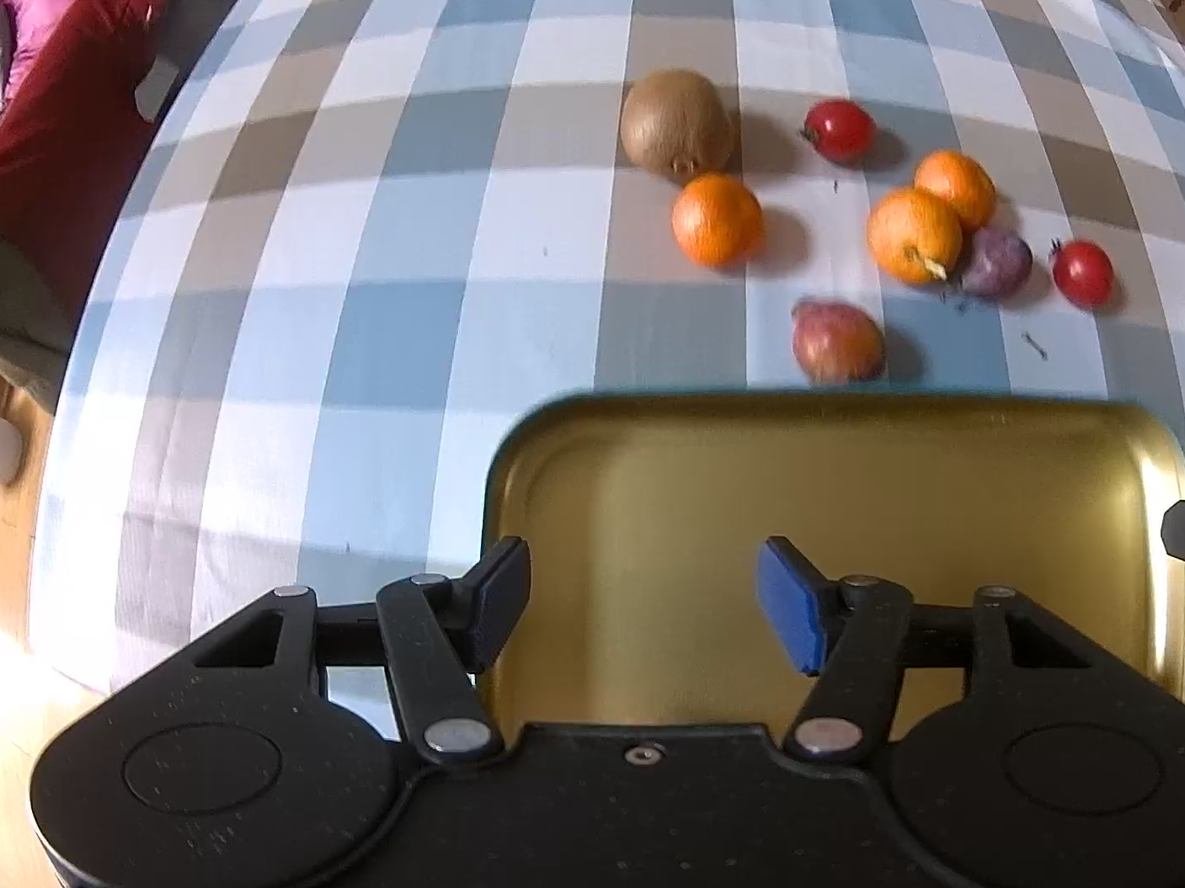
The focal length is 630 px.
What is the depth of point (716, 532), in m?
0.241
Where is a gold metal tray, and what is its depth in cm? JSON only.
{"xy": [810, 480], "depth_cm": 24.5}
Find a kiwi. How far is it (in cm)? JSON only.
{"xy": [679, 124], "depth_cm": 25.1}
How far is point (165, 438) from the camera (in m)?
0.259
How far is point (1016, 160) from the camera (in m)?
0.296
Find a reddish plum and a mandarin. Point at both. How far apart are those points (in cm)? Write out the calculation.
Reddish plum: at (836, 340), depth ~ 23.3 cm
Mandarin: at (717, 217), depth ~ 24.6 cm
Offset in the image plane ~ 6.8 cm
Depth offset = 24.6 - 23.3 = 1.3 cm
Total distance = sqrt(offset in the image plane**2 + depth offset**2) = sqrt(6.8**2 + 1.3**2) = 6.9 cm
